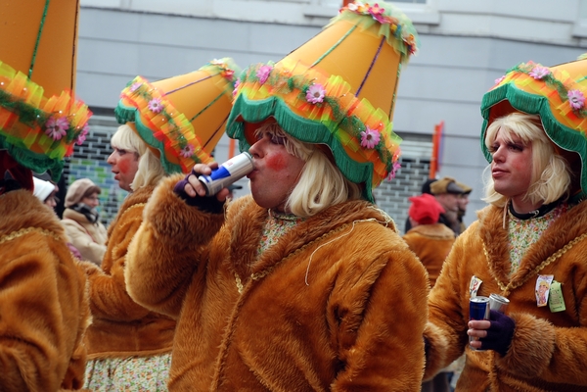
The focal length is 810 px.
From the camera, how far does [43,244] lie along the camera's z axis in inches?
104

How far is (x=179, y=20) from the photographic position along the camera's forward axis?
11.2 m

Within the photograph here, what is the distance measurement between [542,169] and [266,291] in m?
1.45

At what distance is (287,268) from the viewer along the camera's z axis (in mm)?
2918

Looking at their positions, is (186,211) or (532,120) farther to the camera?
(532,120)

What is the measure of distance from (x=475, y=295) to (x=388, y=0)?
28.8 ft

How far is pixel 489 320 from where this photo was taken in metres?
3.07

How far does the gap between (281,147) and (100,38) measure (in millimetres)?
8749

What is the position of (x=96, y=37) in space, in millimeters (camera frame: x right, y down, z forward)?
(-2713, -2174, 11148)

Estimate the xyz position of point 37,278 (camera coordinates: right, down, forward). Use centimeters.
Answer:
(-81, 26, 258)

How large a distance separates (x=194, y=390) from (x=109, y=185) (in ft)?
28.0

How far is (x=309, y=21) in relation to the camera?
442 inches

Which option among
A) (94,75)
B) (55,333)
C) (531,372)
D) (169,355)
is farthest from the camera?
(94,75)

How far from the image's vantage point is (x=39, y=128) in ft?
9.00

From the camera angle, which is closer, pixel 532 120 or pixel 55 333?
pixel 55 333

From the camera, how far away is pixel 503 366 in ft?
10.7

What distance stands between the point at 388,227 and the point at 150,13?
8.88m

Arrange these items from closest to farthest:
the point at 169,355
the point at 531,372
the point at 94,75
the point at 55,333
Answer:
the point at 55,333
the point at 531,372
the point at 169,355
the point at 94,75

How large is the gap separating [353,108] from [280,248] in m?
0.59

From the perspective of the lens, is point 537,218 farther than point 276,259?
Yes

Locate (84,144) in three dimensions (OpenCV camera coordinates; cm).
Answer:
(-290, -71, 1124)

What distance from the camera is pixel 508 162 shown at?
359 centimetres

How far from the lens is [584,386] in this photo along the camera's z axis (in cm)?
340
